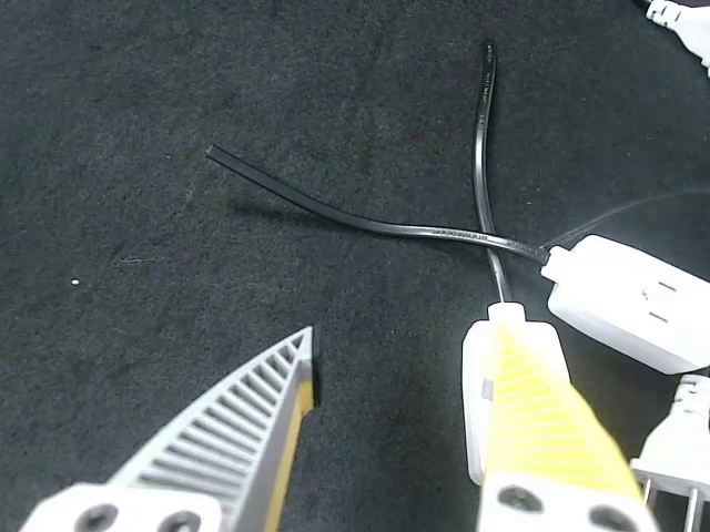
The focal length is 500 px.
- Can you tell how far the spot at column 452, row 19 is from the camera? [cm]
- Depth: 23.1 cm.
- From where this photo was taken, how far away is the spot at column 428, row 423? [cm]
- Approximately 16.8 cm.
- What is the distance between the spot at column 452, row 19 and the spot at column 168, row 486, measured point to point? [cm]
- Just about 22.4 cm.
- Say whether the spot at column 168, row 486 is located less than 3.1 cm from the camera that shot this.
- Nope.
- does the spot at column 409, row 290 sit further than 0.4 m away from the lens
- Nope.
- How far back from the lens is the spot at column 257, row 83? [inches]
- Depth: 8.5 in.
